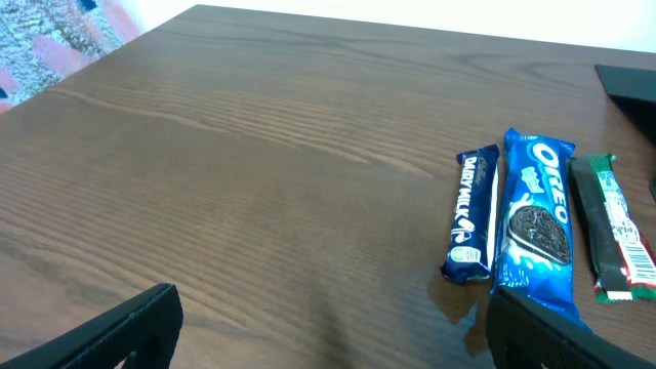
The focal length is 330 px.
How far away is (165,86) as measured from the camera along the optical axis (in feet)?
1.445

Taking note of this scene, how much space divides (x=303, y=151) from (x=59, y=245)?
8.83 inches

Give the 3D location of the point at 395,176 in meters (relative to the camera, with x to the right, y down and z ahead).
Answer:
(0.060, -0.007, 0.313)

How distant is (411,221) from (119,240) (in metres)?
0.242

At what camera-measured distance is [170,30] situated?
57.8 cm

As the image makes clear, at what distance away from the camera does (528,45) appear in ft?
1.634

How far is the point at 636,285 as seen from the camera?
0.700ft

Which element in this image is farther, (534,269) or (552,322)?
(534,269)

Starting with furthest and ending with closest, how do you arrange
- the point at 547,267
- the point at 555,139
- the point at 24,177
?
1. the point at 24,177
2. the point at 555,139
3. the point at 547,267

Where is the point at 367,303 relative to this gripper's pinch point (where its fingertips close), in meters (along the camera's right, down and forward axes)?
(0.026, 0.049, 0.135)

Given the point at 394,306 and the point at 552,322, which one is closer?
the point at 552,322

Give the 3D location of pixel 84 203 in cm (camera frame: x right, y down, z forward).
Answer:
(-22.4, 1.7, 30.1)

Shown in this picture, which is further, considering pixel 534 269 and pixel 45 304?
pixel 45 304

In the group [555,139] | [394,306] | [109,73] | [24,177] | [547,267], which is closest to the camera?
[547,267]

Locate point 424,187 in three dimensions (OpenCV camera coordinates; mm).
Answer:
(86, 2, 303)

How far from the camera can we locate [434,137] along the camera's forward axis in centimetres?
35.2

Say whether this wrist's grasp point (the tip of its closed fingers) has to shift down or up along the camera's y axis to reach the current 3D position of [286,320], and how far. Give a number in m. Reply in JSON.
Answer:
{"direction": "down", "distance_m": 0.058}

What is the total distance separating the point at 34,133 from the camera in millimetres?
377

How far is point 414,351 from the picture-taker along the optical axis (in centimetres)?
20.8

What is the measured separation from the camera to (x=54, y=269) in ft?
0.837

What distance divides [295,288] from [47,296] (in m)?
0.181

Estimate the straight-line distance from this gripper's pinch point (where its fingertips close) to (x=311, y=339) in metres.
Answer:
0.137

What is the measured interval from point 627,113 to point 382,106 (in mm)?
276

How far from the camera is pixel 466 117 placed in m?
0.375

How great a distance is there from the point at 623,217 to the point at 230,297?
28.9 cm

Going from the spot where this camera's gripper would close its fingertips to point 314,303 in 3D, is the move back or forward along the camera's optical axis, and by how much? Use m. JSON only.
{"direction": "forward", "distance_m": 0.136}

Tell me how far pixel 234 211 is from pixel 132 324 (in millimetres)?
219
